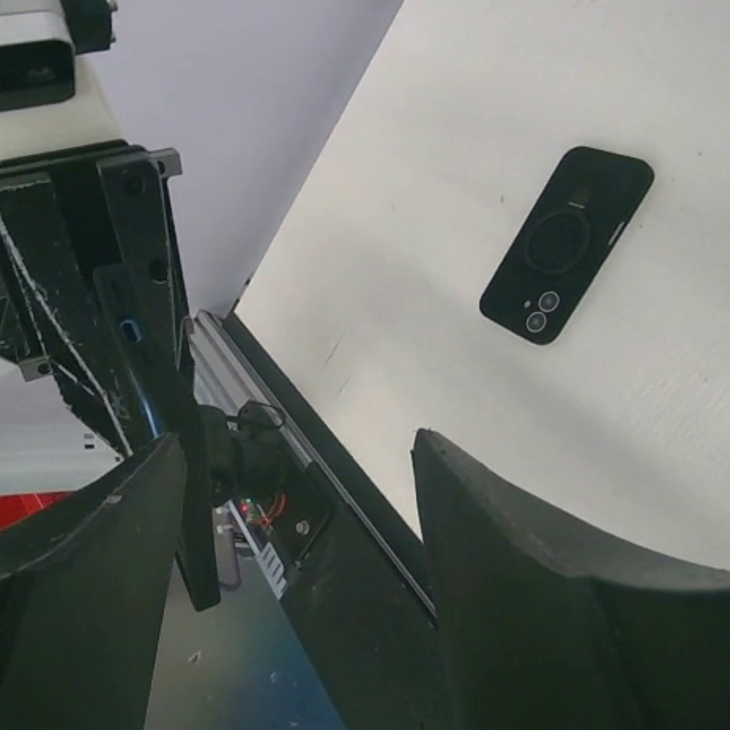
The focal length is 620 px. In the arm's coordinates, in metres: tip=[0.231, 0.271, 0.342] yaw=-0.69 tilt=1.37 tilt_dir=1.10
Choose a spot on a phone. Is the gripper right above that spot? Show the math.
Phone: at (588, 204)
Spot straight below the gripper: (719, 546)
Gap right in the picture ≈ -0.025 m
Gap up in the picture ≈ 0.249 m
Picture right, in the arm's axes = (cos(yaw), sin(yaw)) = (cos(-0.69), sin(-0.69)) = (0.771, -0.637)
Picture up, in the arm's axes = (-sin(yaw), cos(yaw)) = (0.637, 0.771)
Move = gap right × picture right + gap up × picture up = -0.025 × (0.771, -0.637) + 0.249 × (0.637, 0.771) = (0.139, 0.208) m
Target = tip + move = (0.231, 0.271) + (0.139, 0.208) = (0.370, 0.479) m
Length of the move = √(0.139² + 0.208²) = 0.250 m
Lined up (within 0.02 m)? 0.250 ≥ 0.02, so no
